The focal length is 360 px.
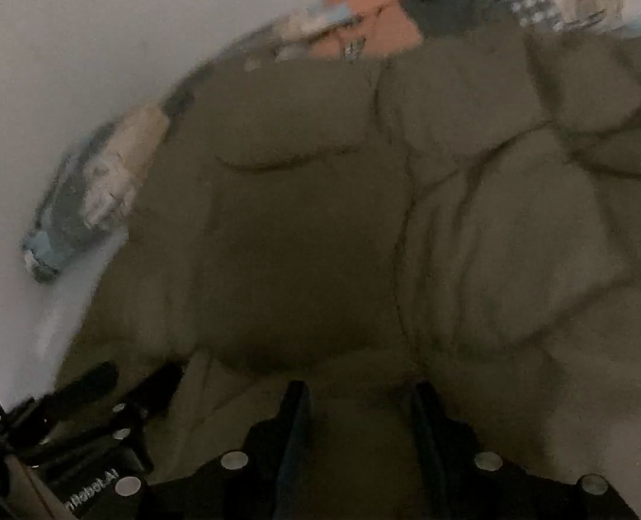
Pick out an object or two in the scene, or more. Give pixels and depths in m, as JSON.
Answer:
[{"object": "jacket", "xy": [483, 243], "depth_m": 0.116}]

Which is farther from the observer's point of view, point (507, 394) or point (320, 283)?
point (320, 283)

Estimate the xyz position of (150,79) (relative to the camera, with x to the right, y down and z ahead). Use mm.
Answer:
(-522, -552, 911)

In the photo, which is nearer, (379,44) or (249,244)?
(249,244)

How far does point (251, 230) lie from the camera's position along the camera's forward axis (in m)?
0.160

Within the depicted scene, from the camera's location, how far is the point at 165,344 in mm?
174

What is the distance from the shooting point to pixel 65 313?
587 millimetres

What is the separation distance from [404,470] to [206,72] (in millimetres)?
570

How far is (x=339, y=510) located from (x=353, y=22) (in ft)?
1.716

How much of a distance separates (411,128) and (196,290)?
12.6cm

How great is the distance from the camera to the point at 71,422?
17.5 centimetres

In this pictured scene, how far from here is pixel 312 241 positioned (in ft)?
0.476

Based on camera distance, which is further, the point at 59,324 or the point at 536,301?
the point at 59,324

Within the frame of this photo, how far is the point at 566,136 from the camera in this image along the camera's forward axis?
0.131 m

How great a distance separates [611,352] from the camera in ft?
0.263

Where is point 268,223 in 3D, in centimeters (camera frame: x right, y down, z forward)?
(-2.3, -1.6, 15.7)

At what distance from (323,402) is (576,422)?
3.21 inches

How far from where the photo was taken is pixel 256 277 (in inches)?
5.92
